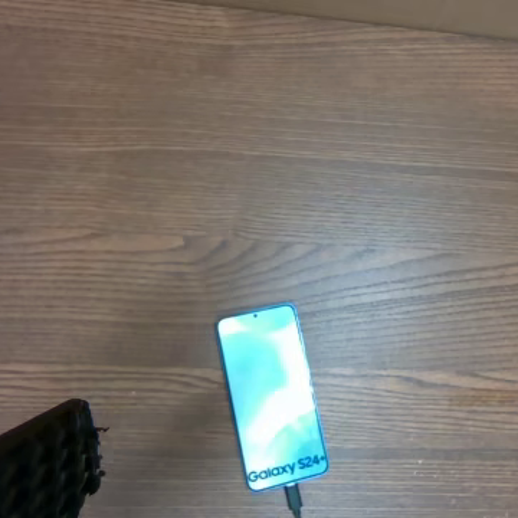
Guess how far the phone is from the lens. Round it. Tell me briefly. 17 inches, roughly.
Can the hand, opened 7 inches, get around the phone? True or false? True
